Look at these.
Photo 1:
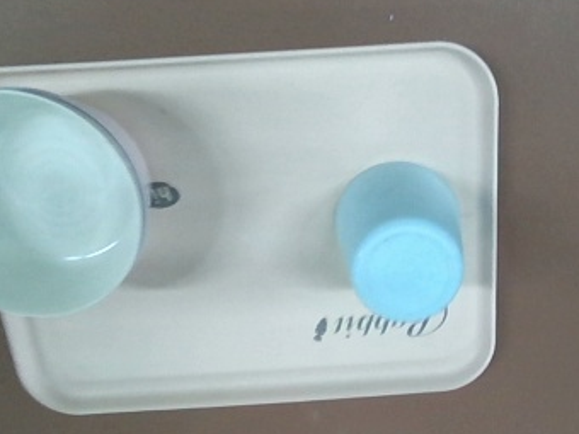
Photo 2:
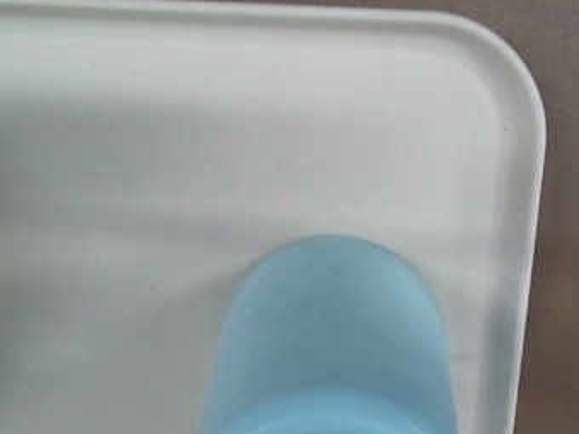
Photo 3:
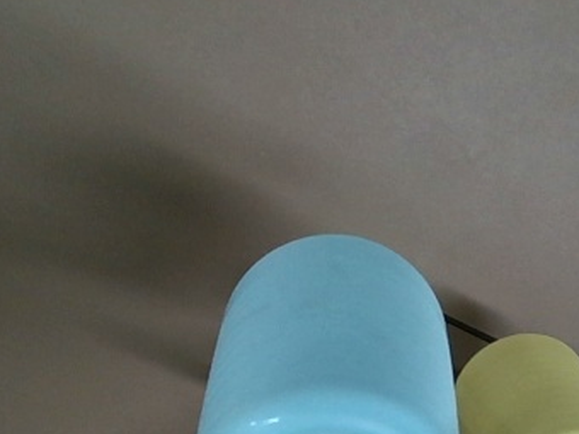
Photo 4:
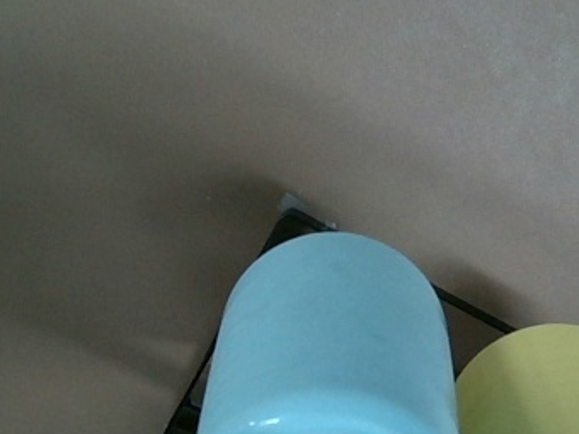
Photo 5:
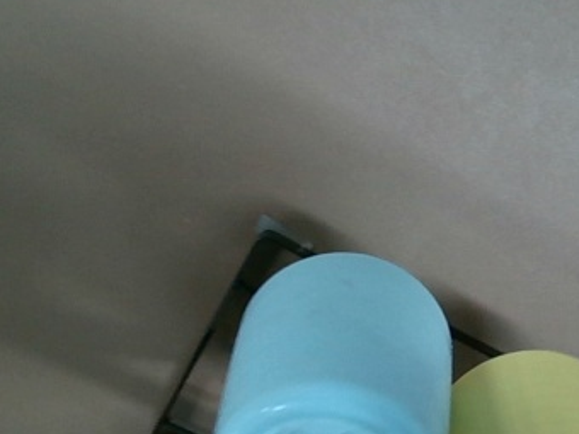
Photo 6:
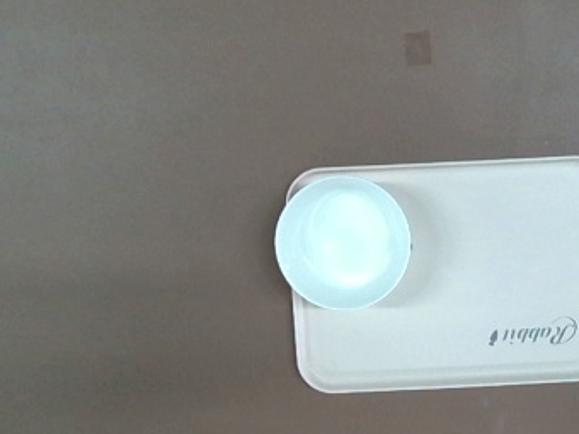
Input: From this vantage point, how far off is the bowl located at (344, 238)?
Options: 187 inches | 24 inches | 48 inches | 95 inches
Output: 24 inches
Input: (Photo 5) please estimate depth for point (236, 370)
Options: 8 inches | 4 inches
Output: 8 inches
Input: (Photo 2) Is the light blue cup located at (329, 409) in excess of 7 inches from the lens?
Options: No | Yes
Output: No
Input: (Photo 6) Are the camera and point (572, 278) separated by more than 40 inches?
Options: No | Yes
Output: No
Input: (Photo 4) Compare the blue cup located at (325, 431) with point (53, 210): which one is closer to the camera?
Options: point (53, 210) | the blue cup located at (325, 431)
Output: the blue cup located at (325, 431)
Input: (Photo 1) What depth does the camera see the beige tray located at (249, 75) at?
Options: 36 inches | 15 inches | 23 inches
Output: 15 inches
